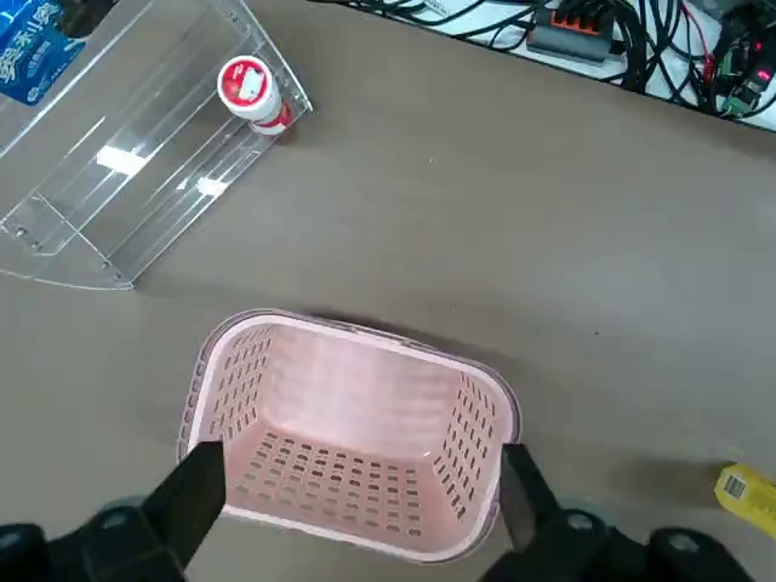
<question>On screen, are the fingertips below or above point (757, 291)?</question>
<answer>below</answer>
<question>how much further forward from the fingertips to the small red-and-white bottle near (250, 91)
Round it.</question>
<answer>approximately 32cm</answer>
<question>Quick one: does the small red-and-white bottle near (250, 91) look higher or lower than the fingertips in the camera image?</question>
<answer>higher</answer>
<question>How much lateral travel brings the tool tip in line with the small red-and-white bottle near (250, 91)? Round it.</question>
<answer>left 13cm</answer>
